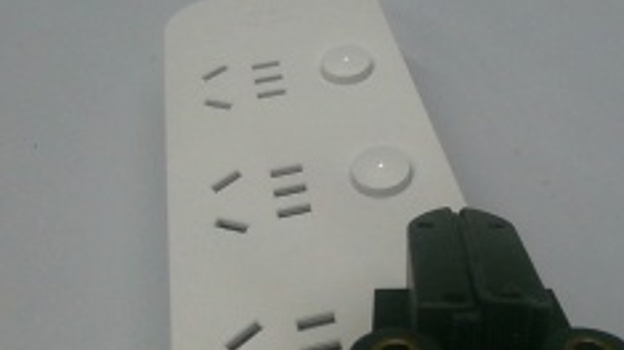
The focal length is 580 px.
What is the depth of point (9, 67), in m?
0.21
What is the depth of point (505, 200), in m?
0.18
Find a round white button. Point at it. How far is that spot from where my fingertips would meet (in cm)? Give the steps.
Where the fingertips would meet: pixel (438, 253), depth ≈ 11.2 cm
Round white button: pixel (383, 168), depth ≈ 13.9 cm
Forward = object depth - fingertip depth = 13.9 - 11.2 = 2.7 cm
Right of the fingertips ≈ -1.1 cm
Down from the fingertips ≈ -1.9 cm
Distance = √(forward² + right² + down²) = √(2.7² + (-1.1)² + (-1.9)²) = 3.5 cm
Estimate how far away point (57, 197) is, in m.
0.18
